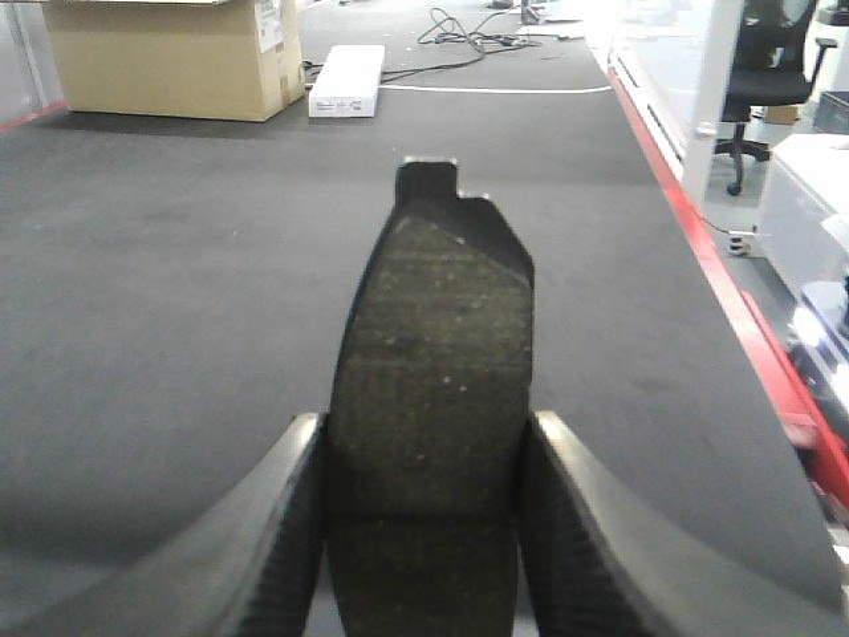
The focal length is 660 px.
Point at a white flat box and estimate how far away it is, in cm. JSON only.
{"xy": [346, 80], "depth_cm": 144.6}
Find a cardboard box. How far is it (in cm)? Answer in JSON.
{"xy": [166, 60], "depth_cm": 130.3}
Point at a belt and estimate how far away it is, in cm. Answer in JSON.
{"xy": [174, 266], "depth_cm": 79.8}
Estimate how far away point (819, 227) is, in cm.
181.7
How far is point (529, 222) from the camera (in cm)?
90.2
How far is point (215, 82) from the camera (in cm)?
131.1
